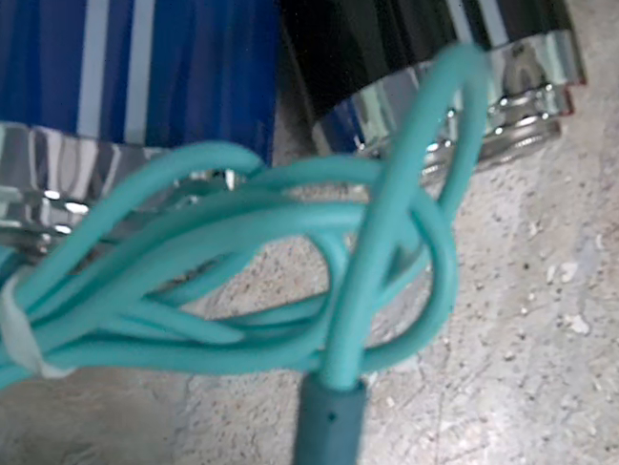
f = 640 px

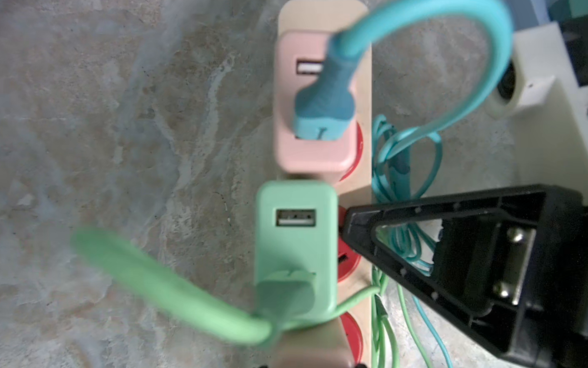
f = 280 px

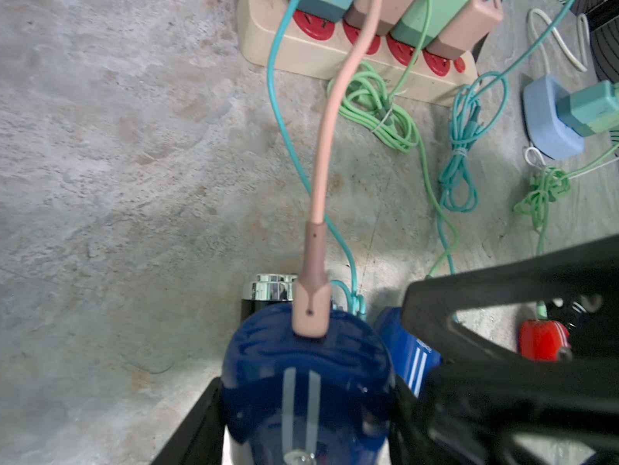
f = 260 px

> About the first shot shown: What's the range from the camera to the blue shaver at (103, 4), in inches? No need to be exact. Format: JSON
{"value_in": 4}
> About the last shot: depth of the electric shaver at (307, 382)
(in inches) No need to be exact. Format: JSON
{"value_in": 3}
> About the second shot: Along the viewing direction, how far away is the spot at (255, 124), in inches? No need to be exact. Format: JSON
{"value_in": 8}
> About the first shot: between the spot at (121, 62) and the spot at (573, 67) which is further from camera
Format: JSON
{"value": "spot at (573, 67)"}
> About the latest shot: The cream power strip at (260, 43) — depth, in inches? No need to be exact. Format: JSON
{"value_in": 7}
